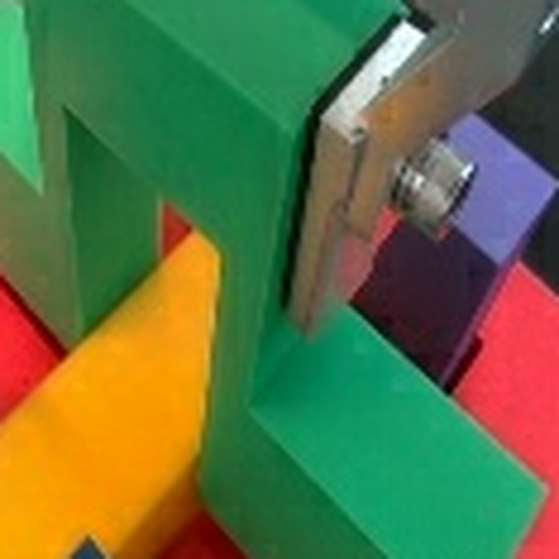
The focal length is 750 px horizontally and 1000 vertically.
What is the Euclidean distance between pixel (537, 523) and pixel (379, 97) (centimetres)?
The distance is about 14.6 cm.
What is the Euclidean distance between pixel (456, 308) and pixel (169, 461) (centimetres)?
The distance is about 8.0 cm.
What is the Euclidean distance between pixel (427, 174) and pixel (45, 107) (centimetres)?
The distance is about 7.8 cm.
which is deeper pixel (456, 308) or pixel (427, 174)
That would be pixel (456, 308).
